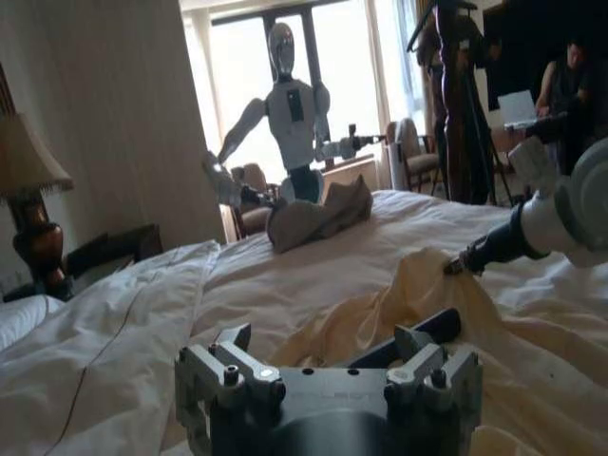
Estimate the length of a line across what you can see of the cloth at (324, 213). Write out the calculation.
Physical size ≈ 47.2 cm
Edge pixels: (269, 238), (369, 193)
Apparent size = √((369 - 269)² + (238 - 193)²) = 110 px
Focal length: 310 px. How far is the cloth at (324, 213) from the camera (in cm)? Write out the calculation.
Depth = focal length · physical size / apparent size = 310 · 47.2 / 110 = 133.0 cm
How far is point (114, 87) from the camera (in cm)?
296.6
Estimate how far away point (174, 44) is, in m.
3.113
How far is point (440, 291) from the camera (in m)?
0.585
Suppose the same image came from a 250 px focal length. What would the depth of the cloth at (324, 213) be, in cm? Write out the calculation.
Depth = focal length · physical size / apparent size = 250 · 47.2 / 110 = 107.3 cm
